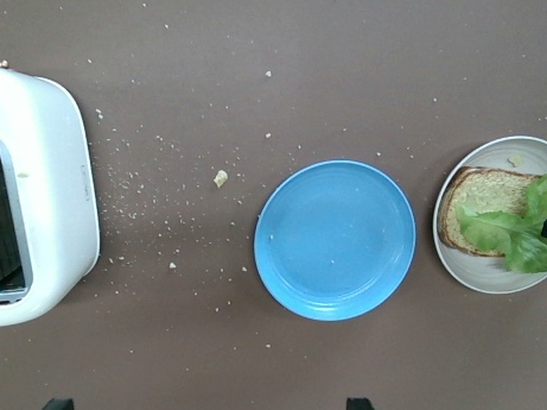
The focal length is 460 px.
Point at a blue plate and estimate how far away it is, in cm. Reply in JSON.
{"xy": [336, 232], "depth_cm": 56.9}
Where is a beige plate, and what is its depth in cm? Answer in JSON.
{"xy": [534, 155], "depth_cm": 56.5}
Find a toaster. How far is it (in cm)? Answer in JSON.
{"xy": [6, 127], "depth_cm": 36.5}
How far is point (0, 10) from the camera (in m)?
0.49
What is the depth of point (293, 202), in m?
0.55
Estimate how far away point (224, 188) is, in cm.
55.2
